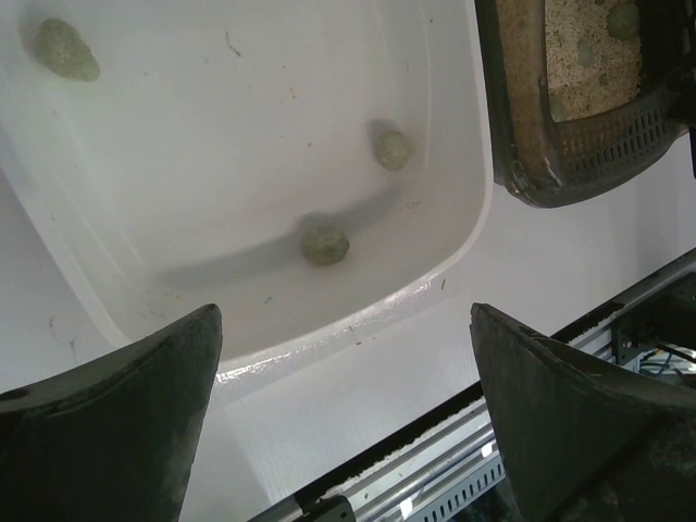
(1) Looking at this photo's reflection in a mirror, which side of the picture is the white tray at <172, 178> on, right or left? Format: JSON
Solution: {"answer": "right"}
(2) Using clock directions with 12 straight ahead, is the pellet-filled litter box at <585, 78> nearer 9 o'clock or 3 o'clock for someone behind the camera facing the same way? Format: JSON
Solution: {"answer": "3 o'clock"}
